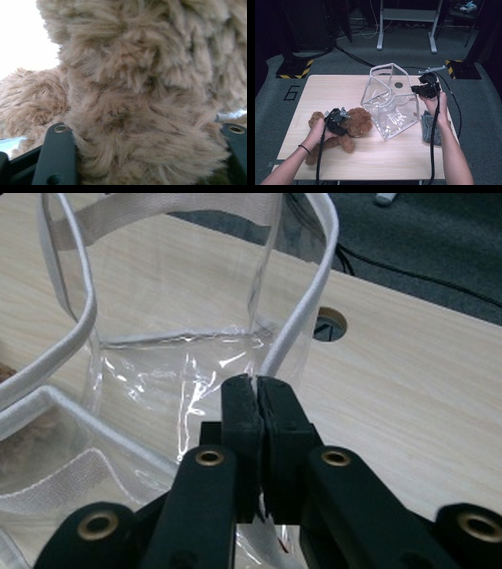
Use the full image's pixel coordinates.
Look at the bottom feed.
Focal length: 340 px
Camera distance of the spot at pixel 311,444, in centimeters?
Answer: 7.8
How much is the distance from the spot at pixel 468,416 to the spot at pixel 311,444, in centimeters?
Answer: 32.1
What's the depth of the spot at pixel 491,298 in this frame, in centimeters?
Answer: 127.1
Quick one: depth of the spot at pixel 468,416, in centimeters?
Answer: 33.6
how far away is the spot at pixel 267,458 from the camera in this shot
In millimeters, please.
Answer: 81
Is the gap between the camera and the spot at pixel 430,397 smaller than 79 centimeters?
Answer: yes
